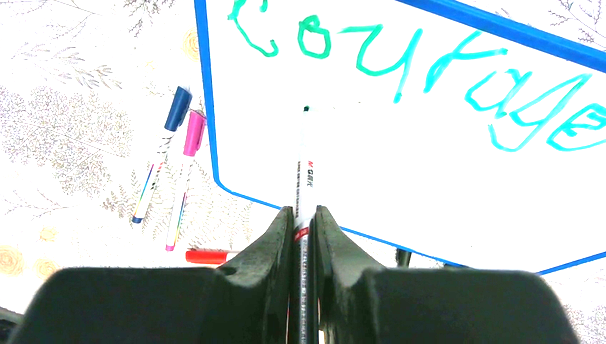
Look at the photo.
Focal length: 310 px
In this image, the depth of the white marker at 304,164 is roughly 14.5 cm.
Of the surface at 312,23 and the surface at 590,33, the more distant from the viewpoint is the surface at 590,33.
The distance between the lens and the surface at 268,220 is 31.3 cm.
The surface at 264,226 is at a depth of 31.4 cm.
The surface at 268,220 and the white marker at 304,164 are 18.0 cm apart.
